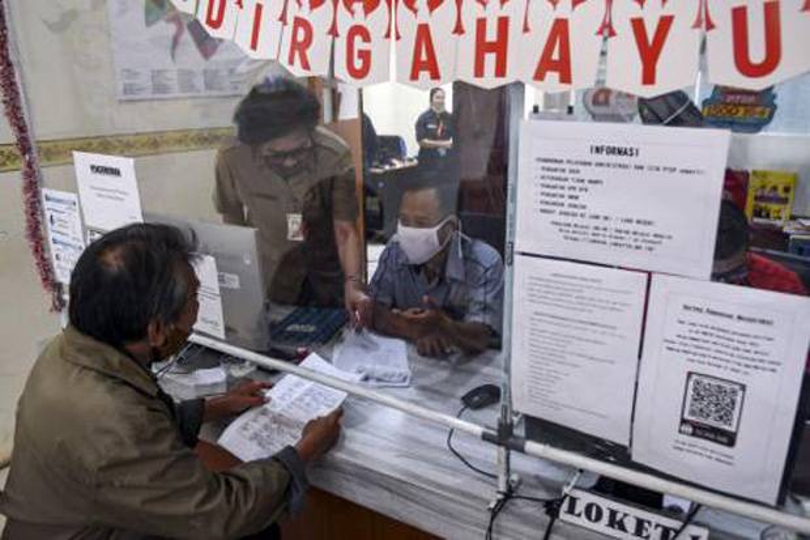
* **the paper document at [622, 194] length:** 32 cm
* **foreground pick, the computer monitor at [233, 277] vs the red banner letter at [649, 47]:** the red banner letter
